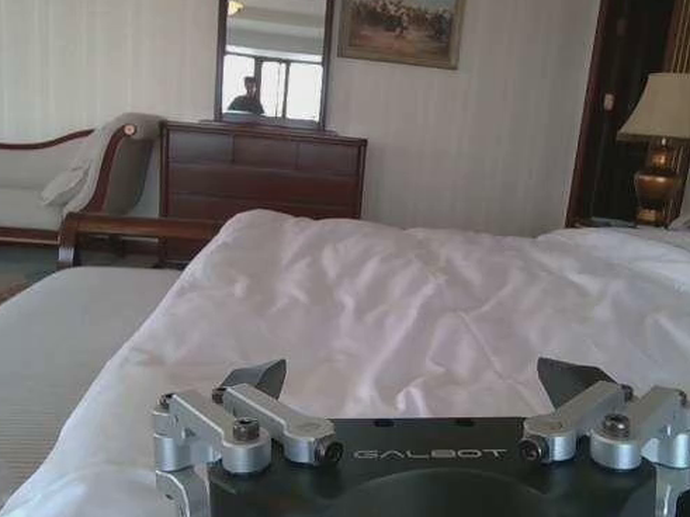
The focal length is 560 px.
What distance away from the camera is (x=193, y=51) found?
3.457m

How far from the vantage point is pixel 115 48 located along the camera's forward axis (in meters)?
3.415

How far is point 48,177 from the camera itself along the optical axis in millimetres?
3342

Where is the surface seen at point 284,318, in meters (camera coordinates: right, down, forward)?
(-0.088, 0.088, 0.828)

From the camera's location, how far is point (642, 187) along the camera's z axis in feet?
8.499

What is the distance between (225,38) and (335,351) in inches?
123.23

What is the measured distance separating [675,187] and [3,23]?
380.3 cm

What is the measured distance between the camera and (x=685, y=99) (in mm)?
2369

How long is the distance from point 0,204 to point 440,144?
2584mm

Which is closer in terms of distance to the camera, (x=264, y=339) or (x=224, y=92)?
(x=264, y=339)

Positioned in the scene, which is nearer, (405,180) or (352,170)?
(352,170)

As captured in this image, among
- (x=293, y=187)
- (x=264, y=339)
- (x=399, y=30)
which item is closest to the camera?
(x=264, y=339)

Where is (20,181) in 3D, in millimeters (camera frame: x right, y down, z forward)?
(-1890, -449, 3342)

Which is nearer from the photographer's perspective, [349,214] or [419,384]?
[419,384]

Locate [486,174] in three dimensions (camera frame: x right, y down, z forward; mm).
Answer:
(995, -585, 3809)

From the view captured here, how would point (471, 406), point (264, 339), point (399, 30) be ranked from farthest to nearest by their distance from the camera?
point (399, 30) → point (264, 339) → point (471, 406)

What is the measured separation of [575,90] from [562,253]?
272.0 centimetres

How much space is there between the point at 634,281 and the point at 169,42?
10.302 feet

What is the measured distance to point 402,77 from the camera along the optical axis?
361.2cm

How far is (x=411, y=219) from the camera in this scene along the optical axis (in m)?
3.842

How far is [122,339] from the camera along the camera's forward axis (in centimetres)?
117.7

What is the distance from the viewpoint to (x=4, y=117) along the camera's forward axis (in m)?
3.447

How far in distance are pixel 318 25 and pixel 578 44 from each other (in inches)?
70.08
